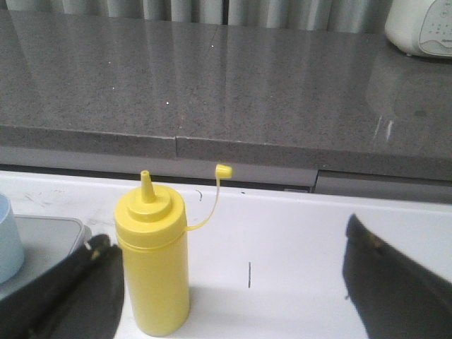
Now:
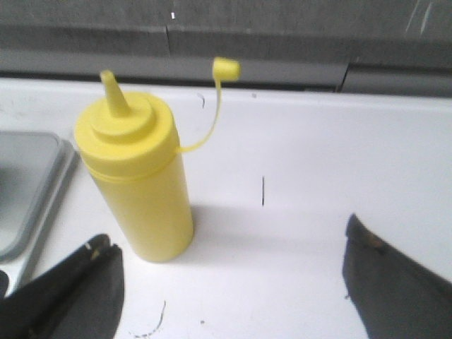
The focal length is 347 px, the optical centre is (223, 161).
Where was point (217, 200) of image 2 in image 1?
[211, 279]
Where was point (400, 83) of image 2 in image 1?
[362, 186]
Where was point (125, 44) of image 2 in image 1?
[141, 149]
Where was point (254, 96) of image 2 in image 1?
[243, 193]
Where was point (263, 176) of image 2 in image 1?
[250, 262]
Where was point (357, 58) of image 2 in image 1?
[323, 166]
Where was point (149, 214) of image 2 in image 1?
[158, 281]
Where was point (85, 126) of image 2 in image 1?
[121, 208]
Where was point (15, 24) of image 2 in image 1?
[55, 131]
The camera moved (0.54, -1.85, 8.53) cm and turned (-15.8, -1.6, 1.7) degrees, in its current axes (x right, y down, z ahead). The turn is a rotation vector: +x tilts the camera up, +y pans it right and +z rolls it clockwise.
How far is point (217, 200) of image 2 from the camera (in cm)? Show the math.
Same point in image 1: (211, 279)
Lens distortion: small
With the camera's turn undone = (211, 279) rotated by (15.8, 1.6, -1.7) degrees = (223, 179)
Shift in y = 179 - 200 = -21 px
Pixels from centre = 179 - 161 = 18 px
Depth = (focal length * move down - pixels from centre * move ahead) / shift = (347 * (-1.85) - 18 * 8.53) / (-21) = (-641.95 - 153.54) / (-21) = -795.49 / (-21) = 37.9 cm
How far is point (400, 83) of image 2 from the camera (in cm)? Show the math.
Same point in image 1: (362, 186)
Lens distortion: small
With the camera's turn undone = (362, 186) rotated by (15.8, 1.6, -1.7) degrees = (376, 85)
Shift in x = 376 - 400 = -24 px
Pixels from centre = 376 - 223 = 153 px
Depth = (focal length * move right - pixels from centre * move ahead) / shift = (347 * 0.54 - 153 * 8.53) / (-24) = (187.38 - 1305.09) / (-24) = -1117.71 / (-24) = 46.6 cm
